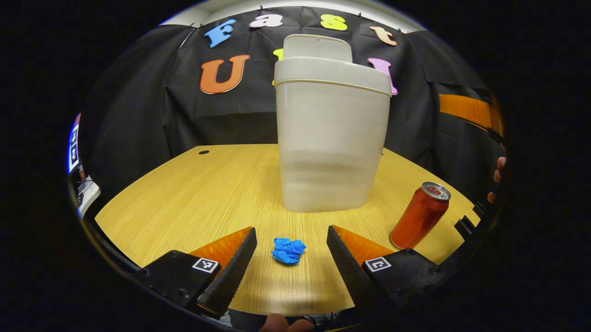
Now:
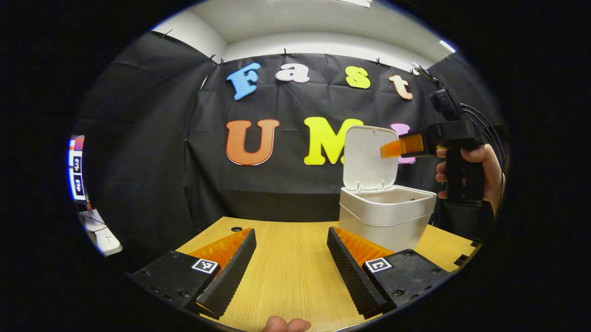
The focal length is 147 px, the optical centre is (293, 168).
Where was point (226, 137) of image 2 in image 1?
[200, 75]
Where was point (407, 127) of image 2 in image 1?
[387, 63]
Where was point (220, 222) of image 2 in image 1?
[193, 150]
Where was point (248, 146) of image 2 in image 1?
[219, 78]
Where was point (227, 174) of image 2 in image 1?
[200, 104]
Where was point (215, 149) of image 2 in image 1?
[190, 87]
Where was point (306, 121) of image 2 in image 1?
[275, 52]
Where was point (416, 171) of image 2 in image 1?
[400, 106]
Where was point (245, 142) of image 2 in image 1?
[217, 75]
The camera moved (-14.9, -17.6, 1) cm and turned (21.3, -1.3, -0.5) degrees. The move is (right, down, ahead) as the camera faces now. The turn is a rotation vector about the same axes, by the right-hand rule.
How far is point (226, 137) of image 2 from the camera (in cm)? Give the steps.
Match in image 1: (200, 75)
Lens distortion: too large to triangulate
Depth by eye ≈ 77.3 cm
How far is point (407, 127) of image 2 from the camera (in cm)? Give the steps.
Match in image 1: (387, 63)
Lens distortion: too large to triangulate
Depth by eye ≈ 71.7 cm
